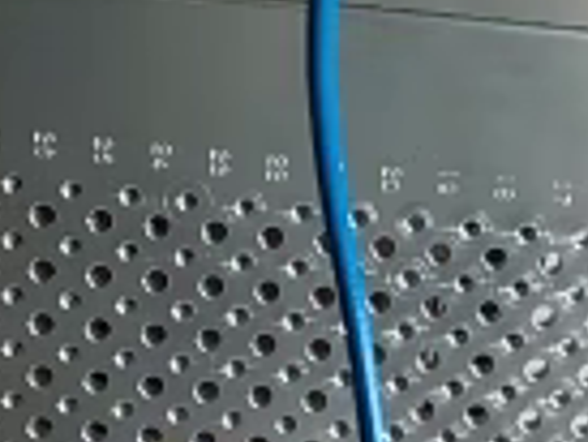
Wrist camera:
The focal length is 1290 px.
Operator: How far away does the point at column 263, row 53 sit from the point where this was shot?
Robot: 0.445 m
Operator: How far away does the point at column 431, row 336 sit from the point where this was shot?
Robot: 0.462 m
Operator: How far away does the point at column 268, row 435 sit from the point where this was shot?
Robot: 0.476 m
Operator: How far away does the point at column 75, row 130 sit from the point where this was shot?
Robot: 0.456 m
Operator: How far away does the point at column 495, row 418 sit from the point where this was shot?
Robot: 0.467 m
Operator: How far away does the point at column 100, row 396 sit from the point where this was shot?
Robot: 0.476 m
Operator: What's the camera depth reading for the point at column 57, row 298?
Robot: 0.469 m
